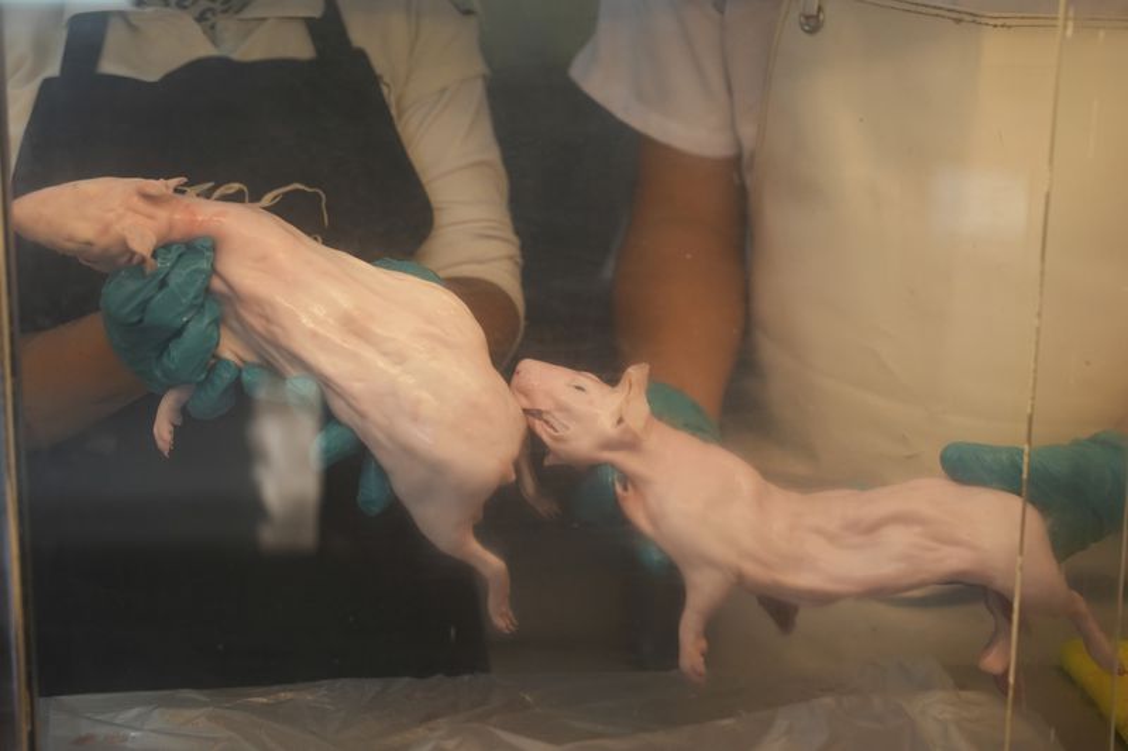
is the teal rubber glove near (605, 476) thinner than 0.07m across
a. No
b. Yes
=> a
How far back from the lens is the teal rubber glove near (605, 476)?
a. 1.45m
b. 6.20m
c. 3.00m
d. 0.70m
=> a
Check the length of the pale pink carcass near (794, 526).
a. 0.96m
b. 0.45m
=> b
what depth is the pale pink carcass near (794, 526) at
a. 2.51m
b. 1.46m
=> b
